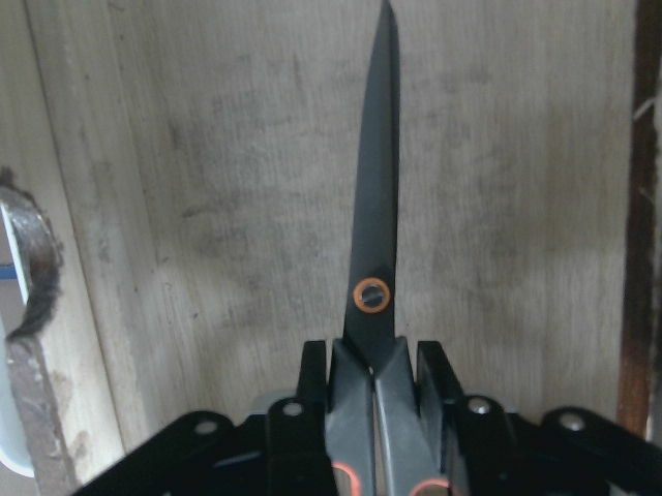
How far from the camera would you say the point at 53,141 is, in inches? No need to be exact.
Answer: 6in.
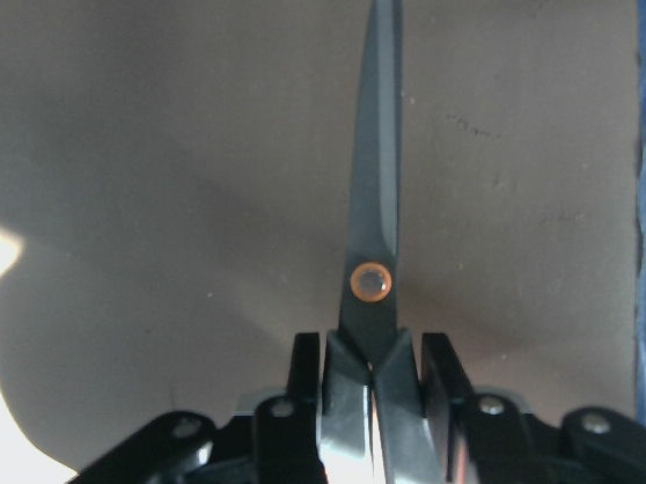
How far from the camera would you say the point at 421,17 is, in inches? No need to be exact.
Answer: 6in.
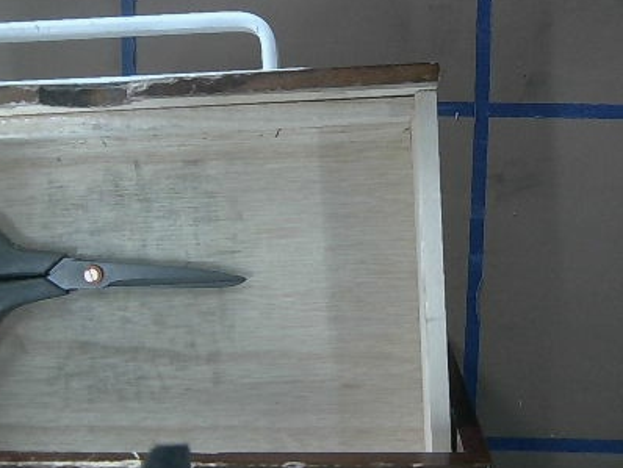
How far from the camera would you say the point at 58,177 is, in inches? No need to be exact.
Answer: 16in.
